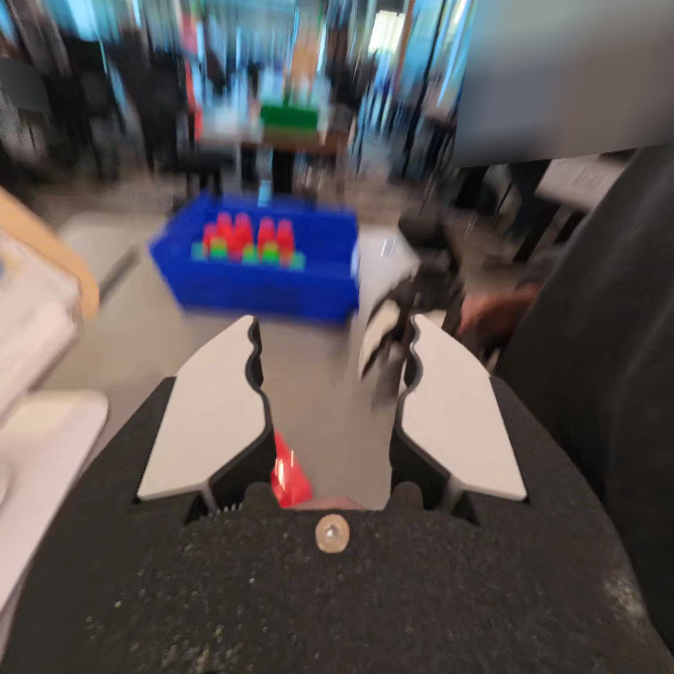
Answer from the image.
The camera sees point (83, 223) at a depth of 0.62 meters.
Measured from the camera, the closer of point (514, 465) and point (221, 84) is point (514, 465).
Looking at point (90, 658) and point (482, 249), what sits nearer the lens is point (90, 658).
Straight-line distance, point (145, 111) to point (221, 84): 2.62 meters.
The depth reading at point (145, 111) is 1.57 meters.
